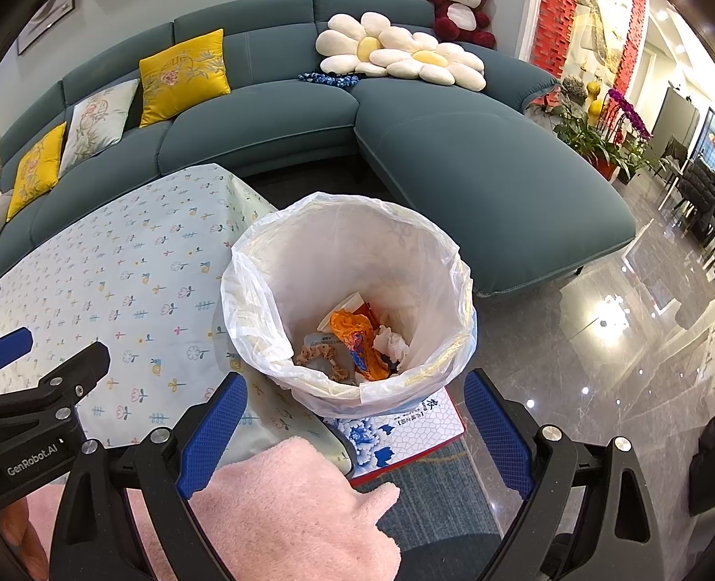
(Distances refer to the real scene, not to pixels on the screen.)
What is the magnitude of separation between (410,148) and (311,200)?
41.6 centimetres

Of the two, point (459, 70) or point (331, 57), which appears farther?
point (331, 57)

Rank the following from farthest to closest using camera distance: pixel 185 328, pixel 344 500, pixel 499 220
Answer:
pixel 499 220, pixel 185 328, pixel 344 500

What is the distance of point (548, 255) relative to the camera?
47.8 cm

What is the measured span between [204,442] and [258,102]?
1042mm

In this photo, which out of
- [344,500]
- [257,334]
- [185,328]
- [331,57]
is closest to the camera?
[344,500]

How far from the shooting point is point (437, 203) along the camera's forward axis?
552 mm

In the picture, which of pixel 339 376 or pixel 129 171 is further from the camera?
pixel 129 171

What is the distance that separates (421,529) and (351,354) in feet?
1.609

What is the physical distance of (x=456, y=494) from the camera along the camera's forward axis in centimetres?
52.1

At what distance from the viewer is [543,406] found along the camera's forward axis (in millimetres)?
643

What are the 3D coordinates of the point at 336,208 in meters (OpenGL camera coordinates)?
(-0.027, 0.104, -0.354)

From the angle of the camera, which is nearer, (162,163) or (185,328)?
(185,328)

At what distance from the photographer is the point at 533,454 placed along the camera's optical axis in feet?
0.197

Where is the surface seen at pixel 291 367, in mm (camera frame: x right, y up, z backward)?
(-52, -61, -219)

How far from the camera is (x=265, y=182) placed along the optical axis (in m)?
1.149

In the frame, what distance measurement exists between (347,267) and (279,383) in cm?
23.9

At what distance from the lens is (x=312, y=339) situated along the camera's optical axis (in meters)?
0.428

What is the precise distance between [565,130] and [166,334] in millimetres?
1840

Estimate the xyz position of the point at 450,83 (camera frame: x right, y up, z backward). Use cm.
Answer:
(37.8, 84.7, -90.6)

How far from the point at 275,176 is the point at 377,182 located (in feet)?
1.477

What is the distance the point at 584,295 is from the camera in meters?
0.878

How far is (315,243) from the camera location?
1.238 feet
